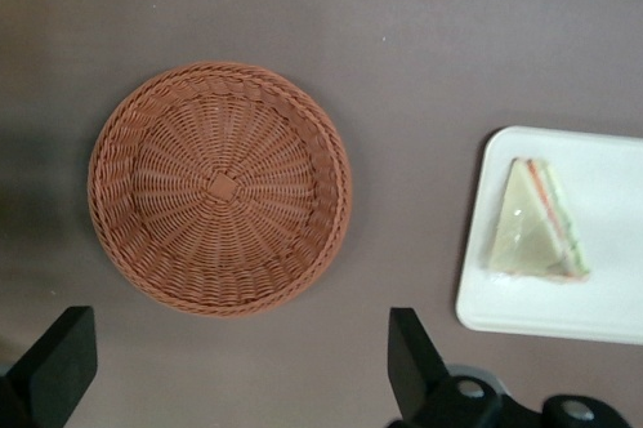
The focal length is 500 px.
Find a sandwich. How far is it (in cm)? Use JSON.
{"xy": [535, 239], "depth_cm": 61.3}
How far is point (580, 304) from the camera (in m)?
0.647
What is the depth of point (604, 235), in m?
0.631
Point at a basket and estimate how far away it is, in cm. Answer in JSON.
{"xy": [220, 174], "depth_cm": 59.7}
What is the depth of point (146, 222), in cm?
60.6
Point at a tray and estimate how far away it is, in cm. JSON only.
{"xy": [628, 186], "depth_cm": 61.9}
